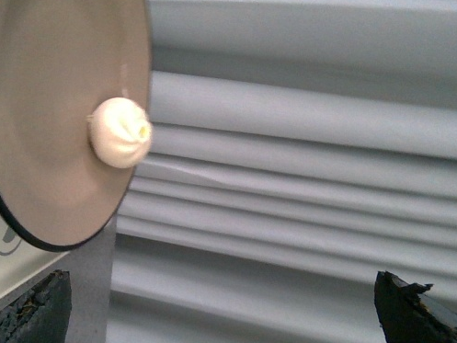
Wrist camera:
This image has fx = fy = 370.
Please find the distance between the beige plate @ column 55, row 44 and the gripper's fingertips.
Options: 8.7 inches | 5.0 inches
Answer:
8.7 inches
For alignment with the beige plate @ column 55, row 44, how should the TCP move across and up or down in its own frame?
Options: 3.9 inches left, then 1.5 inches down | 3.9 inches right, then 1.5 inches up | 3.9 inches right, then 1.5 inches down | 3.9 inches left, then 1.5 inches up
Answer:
3.9 inches left, then 1.5 inches up
